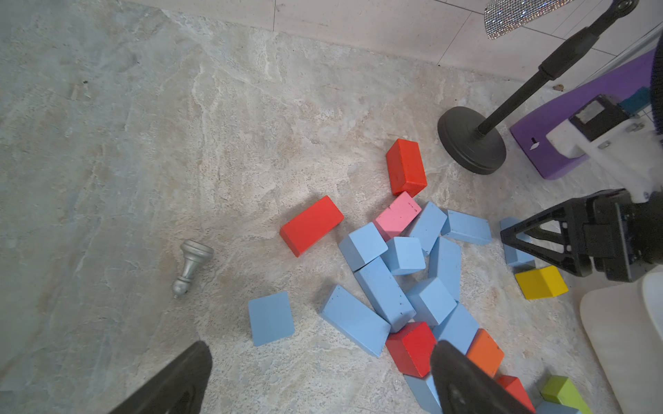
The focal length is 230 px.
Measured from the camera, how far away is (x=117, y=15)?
266mm

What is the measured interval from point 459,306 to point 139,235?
11.44 inches

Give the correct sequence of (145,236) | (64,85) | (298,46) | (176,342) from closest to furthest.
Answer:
(176,342)
(145,236)
(64,85)
(298,46)

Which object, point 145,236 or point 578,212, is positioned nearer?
point 145,236

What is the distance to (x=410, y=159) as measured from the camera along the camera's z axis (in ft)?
0.877

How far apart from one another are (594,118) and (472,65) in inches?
12.24

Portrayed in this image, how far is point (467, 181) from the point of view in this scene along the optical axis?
0.322 meters

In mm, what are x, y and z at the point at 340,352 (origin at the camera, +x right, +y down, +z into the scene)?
(16, 107, 194)

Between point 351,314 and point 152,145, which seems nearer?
point 351,314

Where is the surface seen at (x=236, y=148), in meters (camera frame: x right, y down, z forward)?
(-0.089, -0.066, 0.241)

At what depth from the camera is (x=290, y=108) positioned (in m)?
0.283

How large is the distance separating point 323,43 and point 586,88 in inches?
14.74

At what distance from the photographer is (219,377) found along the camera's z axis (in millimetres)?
165

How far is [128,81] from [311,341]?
0.980ft

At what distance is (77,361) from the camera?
0.148 meters

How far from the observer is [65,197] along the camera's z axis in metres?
0.182

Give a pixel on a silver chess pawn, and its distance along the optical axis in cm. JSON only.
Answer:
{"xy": [190, 264], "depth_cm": 17.8}

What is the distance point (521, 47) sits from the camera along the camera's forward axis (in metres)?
0.453
